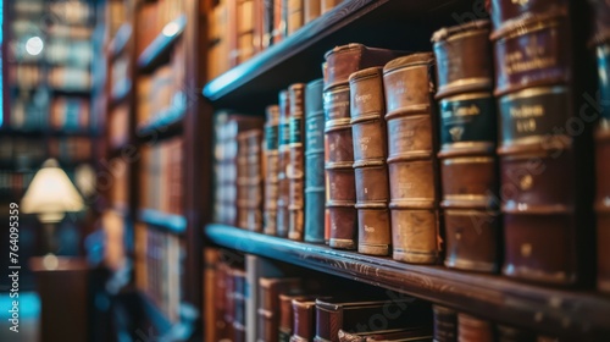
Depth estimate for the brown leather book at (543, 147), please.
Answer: 82.8 cm
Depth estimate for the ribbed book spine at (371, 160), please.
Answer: 95.7 cm
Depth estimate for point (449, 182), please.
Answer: 88.4 cm
